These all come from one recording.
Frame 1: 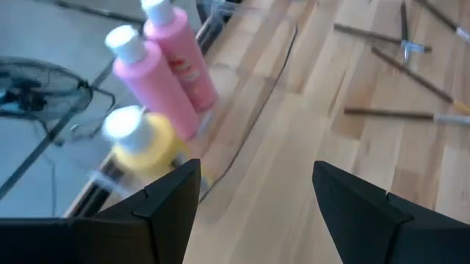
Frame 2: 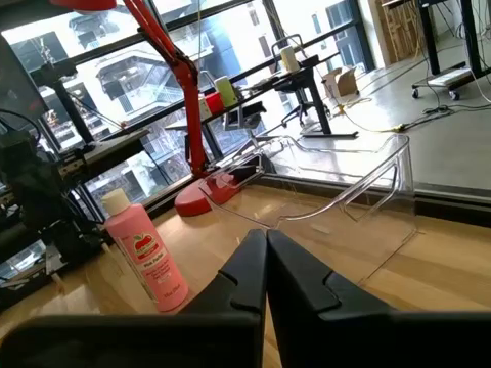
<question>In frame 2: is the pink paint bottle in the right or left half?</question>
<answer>Left</answer>
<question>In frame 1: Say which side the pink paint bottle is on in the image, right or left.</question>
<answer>Left</answer>
